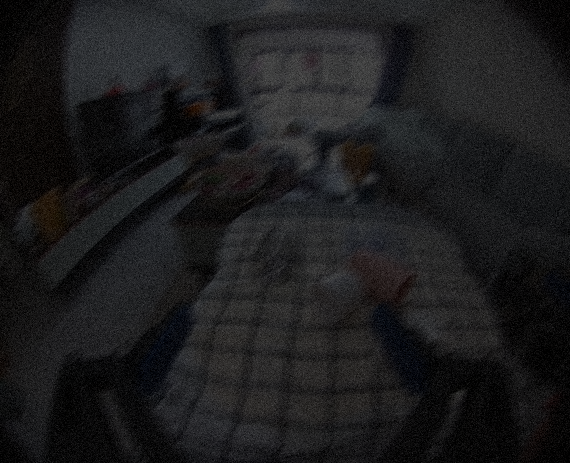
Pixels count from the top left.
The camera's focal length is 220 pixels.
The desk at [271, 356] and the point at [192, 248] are 0.66 m apart.
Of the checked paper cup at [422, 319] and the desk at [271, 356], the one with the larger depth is the desk.
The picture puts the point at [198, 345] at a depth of 0.28 m.
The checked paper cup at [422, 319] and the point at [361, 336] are 0.11 m apart.
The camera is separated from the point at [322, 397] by 0.22 m.
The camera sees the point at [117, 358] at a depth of 0.05 m.
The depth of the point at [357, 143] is 2.23 m.
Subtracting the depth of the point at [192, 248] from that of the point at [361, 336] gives -0.53 m.
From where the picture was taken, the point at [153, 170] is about 1.57 m away.
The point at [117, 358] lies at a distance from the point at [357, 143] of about 2.64 m.
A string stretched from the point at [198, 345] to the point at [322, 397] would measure 0.19 m.
